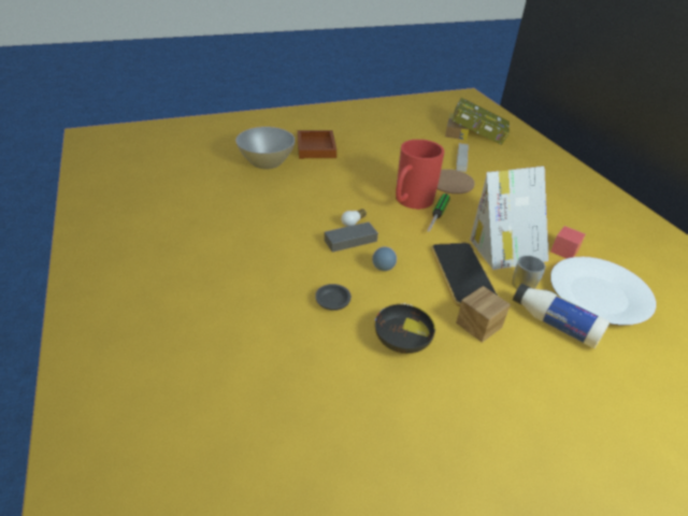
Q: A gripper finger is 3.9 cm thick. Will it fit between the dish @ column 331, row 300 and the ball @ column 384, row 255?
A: yep
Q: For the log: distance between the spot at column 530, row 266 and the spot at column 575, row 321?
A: 13.3 cm
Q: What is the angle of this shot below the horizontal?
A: 39°
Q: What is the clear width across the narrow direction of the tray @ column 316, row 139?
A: 6.8 cm
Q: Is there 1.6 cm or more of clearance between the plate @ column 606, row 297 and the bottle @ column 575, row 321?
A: nope
